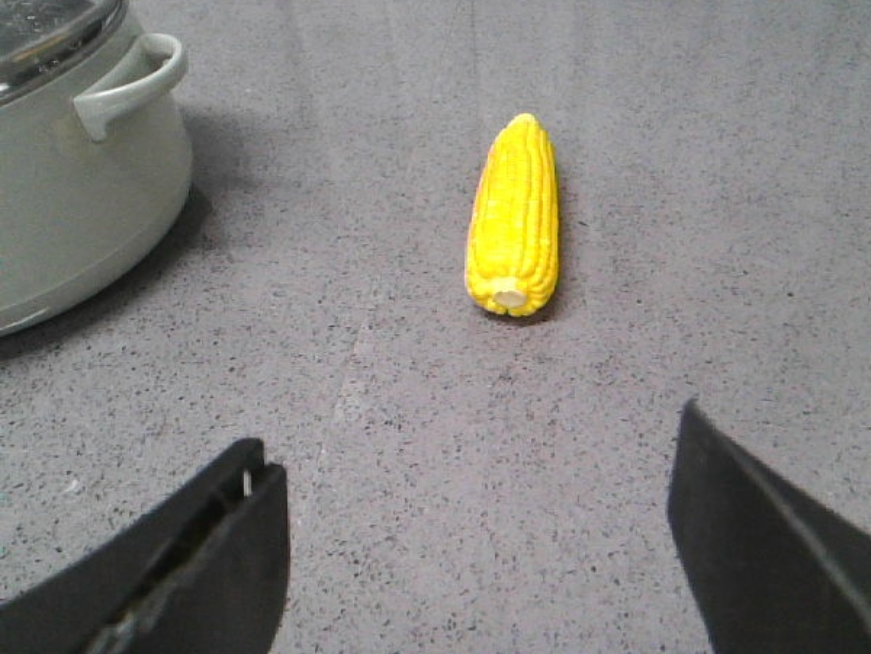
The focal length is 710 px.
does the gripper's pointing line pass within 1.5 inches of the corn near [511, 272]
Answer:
No.
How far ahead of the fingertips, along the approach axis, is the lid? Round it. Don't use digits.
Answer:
Eleven inches.
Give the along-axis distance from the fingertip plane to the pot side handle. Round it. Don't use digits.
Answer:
Eleven inches.
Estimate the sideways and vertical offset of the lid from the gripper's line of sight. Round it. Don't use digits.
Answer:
Left by eight inches and up by three inches.
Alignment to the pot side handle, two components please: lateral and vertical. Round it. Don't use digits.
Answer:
Left by seven inches and up by one inch.
